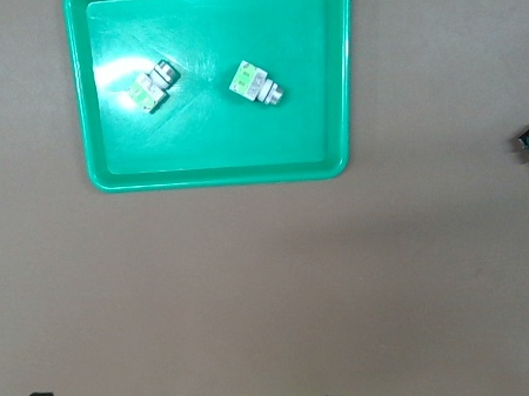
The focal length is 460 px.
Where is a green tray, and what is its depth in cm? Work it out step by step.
Location: (215, 180)
Opposite edges: (75, 84), (350, 68)
Apparent span = sqrt((350 - 75)^2 + (84 - 68)^2) = 275 px
Actual span: about 33.9 cm
Depth = focal length * actual span / apparent span = 460 * 33.9 / 275 = 56.7 cm
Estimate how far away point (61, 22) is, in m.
0.561
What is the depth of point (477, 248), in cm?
64.1
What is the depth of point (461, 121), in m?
0.589
